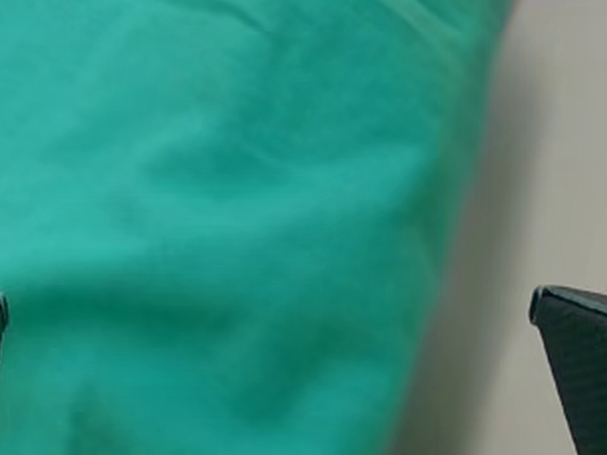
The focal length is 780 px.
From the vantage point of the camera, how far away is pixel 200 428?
0.111 meters

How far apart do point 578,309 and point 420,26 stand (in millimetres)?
64

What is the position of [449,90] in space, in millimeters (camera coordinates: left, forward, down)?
(-25, 141, -24)

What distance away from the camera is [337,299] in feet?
0.393

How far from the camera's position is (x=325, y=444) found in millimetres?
113

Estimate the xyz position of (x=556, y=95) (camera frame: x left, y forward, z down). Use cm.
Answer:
(-5.2, 17.3, -2.7)

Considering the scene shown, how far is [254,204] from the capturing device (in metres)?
0.127

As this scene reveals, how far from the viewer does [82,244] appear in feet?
0.405

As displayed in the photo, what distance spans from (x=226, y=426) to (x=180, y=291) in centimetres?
2.1

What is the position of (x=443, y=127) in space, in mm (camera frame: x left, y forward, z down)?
(-23, 138, -17)

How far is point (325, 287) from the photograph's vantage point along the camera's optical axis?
0.392ft

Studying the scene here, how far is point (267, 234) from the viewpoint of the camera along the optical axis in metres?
0.123

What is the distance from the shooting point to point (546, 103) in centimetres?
17.2

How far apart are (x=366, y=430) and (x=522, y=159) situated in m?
0.074

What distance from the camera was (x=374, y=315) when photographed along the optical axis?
4.79 inches

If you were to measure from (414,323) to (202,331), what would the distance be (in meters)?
0.034

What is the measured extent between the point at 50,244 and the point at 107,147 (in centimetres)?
2.5
